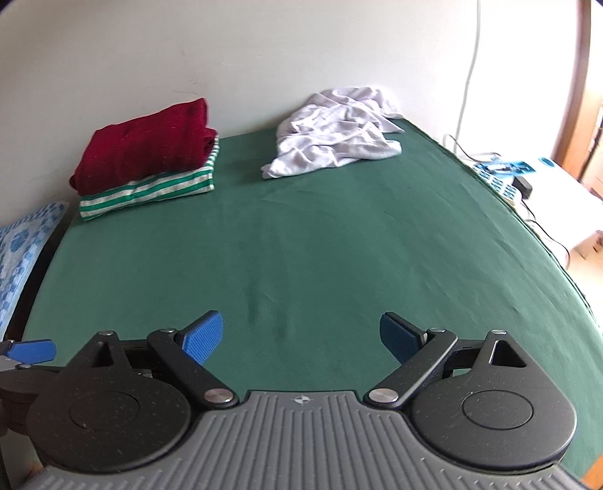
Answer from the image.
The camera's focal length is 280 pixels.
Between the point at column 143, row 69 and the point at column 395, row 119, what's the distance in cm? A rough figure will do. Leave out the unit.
59
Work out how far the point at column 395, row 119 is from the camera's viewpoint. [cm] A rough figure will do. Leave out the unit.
59
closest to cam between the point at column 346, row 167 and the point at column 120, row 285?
point at column 120, row 285
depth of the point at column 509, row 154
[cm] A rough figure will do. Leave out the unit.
75
